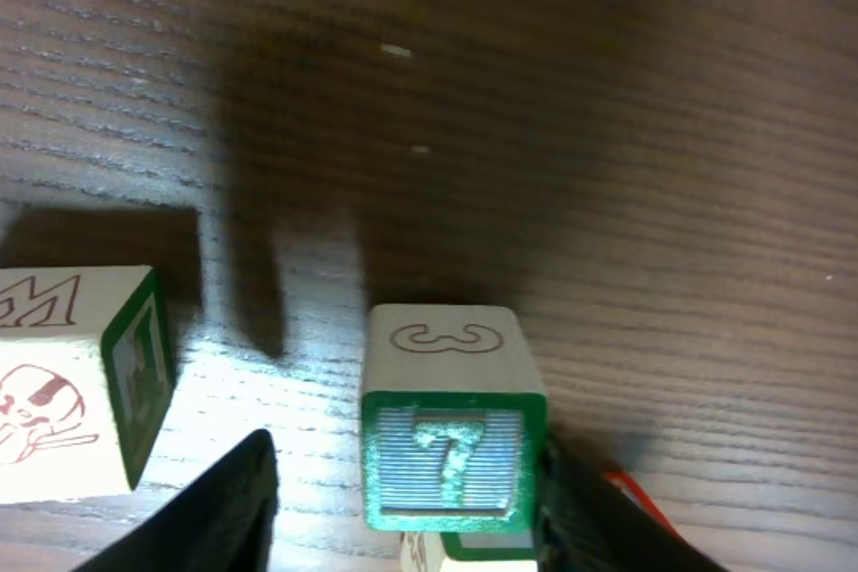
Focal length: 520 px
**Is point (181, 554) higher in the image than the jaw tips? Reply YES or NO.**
NO

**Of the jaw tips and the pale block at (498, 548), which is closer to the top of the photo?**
the jaw tips

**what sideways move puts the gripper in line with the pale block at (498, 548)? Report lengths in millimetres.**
right: 22 mm

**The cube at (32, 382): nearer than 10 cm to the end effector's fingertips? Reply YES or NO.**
YES

